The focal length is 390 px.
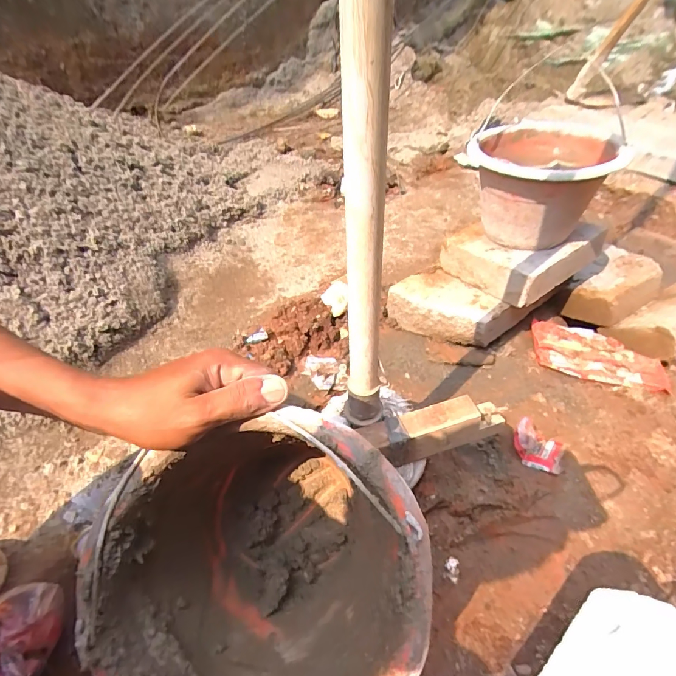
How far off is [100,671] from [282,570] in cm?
17.0

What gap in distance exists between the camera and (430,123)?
1.508 meters

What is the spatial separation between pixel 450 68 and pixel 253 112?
0.941m

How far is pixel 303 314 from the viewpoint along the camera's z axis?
2.534ft

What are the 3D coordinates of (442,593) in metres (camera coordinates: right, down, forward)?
(0.128, 0.313, 0.473)

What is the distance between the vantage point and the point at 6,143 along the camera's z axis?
2.351 ft

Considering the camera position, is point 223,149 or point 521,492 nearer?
point 521,492

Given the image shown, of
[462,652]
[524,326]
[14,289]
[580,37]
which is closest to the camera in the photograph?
[462,652]

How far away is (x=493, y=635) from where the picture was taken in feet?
1.430

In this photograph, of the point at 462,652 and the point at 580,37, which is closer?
the point at 462,652

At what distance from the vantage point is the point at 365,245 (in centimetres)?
32.7

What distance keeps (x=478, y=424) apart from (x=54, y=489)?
2.016ft

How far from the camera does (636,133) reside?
118.1 cm

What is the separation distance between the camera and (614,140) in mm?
634

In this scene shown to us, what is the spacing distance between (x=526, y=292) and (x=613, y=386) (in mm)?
236

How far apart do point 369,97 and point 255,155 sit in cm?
118.6

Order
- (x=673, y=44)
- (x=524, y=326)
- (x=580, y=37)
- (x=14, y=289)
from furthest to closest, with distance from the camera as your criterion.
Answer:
1. (x=580, y=37)
2. (x=673, y=44)
3. (x=524, y=326)
4. (x=14, y=289)

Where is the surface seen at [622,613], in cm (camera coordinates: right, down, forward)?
(23.3, 22.5, 31.6)

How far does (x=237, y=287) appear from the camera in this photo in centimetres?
89.0

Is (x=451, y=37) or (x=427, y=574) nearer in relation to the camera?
(x=427, y=574)

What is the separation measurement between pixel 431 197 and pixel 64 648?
1198 mm

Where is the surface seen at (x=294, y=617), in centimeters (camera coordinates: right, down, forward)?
(-4.3, 27.8, 38.4)

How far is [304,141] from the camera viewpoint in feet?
4.703
